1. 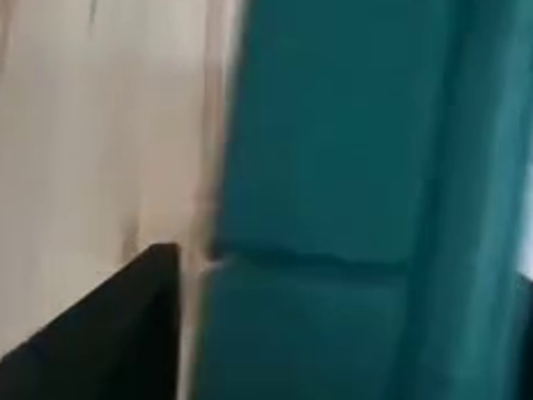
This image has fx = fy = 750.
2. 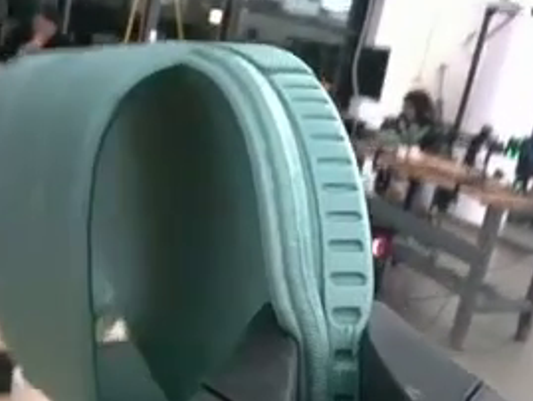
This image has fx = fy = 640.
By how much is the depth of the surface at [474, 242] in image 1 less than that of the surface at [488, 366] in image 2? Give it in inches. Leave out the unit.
120.7
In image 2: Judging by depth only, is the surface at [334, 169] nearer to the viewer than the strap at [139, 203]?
yes
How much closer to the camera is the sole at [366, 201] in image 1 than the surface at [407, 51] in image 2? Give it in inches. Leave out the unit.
208.9
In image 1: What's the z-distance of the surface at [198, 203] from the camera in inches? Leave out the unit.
15.5
